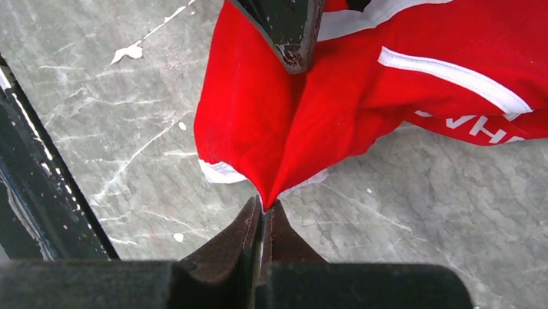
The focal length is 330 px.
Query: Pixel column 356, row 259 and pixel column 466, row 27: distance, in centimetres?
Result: The distance from pixel column 356, row 259 to pixel column 466, row 27 is 19.3 centimetres.
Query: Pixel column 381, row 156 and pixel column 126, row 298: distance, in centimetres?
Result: The distance from pixel column 381, row 156 to pixel column 126, row 298 is 25.6 centimetres.
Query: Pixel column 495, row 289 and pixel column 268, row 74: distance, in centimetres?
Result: The distance from pixel column 495, row 289 to pixel column 268, row 74 is 25.0 centimetres.
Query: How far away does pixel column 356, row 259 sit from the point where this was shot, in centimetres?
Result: From the lens, pixel column 356, row 259 is about 28.2 centimetres away.
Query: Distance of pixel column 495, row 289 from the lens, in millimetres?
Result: Along the camera's viewing axis, pixel column 495, row 289 is 260 millimetres out.
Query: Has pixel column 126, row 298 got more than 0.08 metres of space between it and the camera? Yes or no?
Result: no
